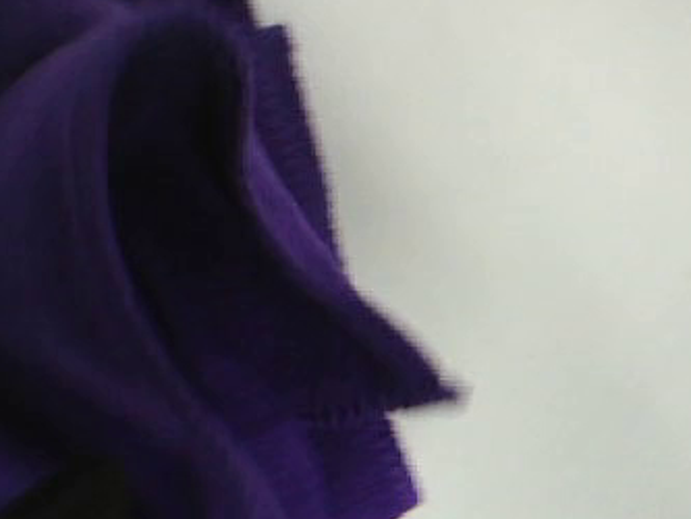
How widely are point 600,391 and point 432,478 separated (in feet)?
0.16

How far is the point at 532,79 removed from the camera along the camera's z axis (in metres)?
0.23

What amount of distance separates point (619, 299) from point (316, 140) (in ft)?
0.29

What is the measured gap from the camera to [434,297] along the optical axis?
0.738 ft

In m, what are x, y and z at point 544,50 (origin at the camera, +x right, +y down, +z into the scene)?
(0.045, -0.047, 0.231)

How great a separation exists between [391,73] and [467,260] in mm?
45

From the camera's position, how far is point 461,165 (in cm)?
22.4

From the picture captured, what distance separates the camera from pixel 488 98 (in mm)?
226

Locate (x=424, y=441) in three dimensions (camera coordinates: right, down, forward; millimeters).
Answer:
(18, 40, 227)

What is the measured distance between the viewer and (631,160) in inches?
9.61

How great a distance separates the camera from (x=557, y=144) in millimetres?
235

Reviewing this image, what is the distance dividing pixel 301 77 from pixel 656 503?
0.14 meters

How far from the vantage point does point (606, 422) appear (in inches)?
9.82

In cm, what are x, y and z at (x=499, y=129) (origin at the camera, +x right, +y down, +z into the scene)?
(3.4, -2.9, 22.7)

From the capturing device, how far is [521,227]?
0.764 feet

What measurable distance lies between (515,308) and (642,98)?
60 millimetres

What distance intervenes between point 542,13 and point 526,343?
0.08m

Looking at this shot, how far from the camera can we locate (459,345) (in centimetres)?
22.9
